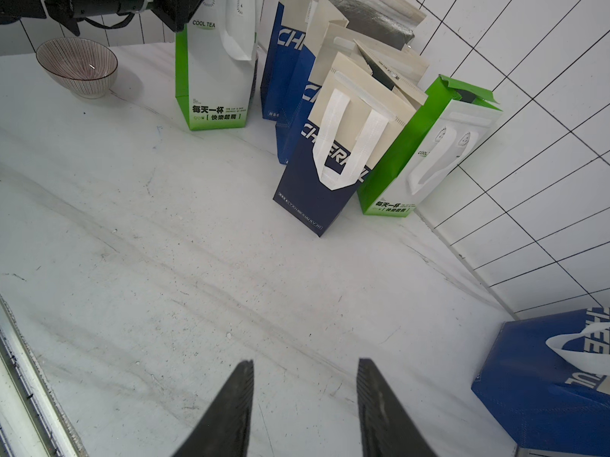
| distance camera to the striped bowl near [77, 64] (inches) | 19 |
| the surface at [388, 70] camera depth (inches) | 13 |
| far object the surface at [110, 93] vs the surface at [210, 418] | surface at [110, 93] |
| the surface at [285, 24] observed depth (inches) | 19 |
